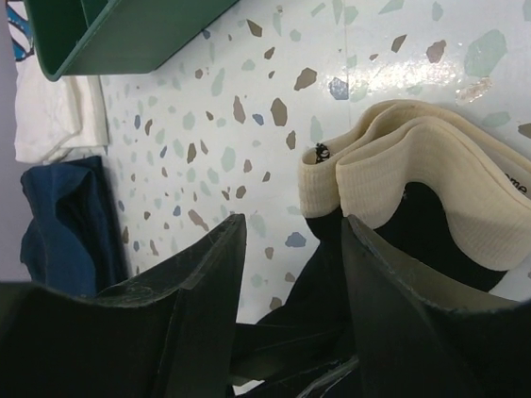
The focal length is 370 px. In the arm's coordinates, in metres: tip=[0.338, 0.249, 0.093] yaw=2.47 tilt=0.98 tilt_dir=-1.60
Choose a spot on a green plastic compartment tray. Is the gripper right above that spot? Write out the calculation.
Green plastic compartment tray: pixel (91, 27)
Where the gripper would land: (324, 212)
Gap right in the image: about -0.153 m
Gap up in the image: about 0.097 m
Image right, in the arm's axes = (cos(yaw), sin(yaw)) = (cos(2.47), sin(2.47)) = (-0.783, 0.622)
Image up, in the arm's axes = (-sin(yaw), cos(yaw)) = (-0.622, -0.783)
Move = gap right * image right + gap up * image up = -0.153 * (-0.783, 0.622) + 0.097 * (-0.622, -0.783) = (0.059, -0.171) m
Goal = tip + move = (0.338, 0.249) + (0.059, -0.171) = (0.397, 0.078) m
Length of the move = sqrt(0.059^2 + (-0.171)^2) = 0.181 m
Lined up (within 0.02 m)? 0.181 >= 0.02, so no
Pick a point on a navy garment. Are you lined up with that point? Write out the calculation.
Navy garment: pixel (73, 256)
Where the gripper would land: (324, 212)
Gap right in the image: about -0.389 m
Gap up in the image: about -0.121 m
Image right, in the arm's axes = (cos(yaw), sin(yaw)) = (cos(2.47), sin(2.47)) = (-0.783, 0.622)
Image up, in the arm's axes = (-sin(yaw), cos(yaw)) = (-0.622, -0.783)
Move = gap right * image right + gap up * image up = -0.389 * (-0.783, 0.622) + (-0.121) * (-0.622, -0.783) = (0.380, -0.147) m
Goal = tip + move = (0.338, 0.249) + (0.380, -0.147) = (0.718, 0.102) m
Length of the move = sqrt(0.380^2 + (-0.147)^2) = 0.407 m
Lined up (within 0.02 m)? 0.407 >= 0.02, so no
